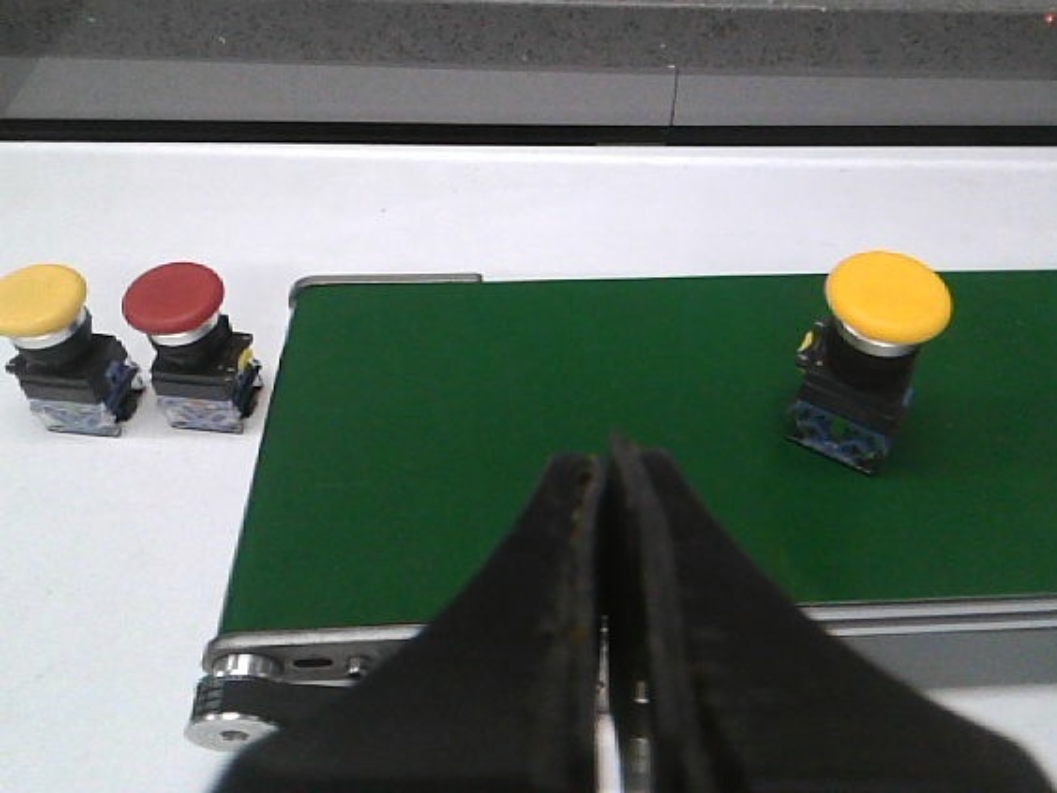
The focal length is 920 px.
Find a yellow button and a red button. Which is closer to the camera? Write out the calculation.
Yellow button: at (885, 295), depth ≈ 29.7 cm
Red button: at (173, 297), depth ≈ 37.3 cm
Comparison: 29.7 < 37.3
Closer: yellow button
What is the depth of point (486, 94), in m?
0.550
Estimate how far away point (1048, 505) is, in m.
0.322
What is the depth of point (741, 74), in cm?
54.6
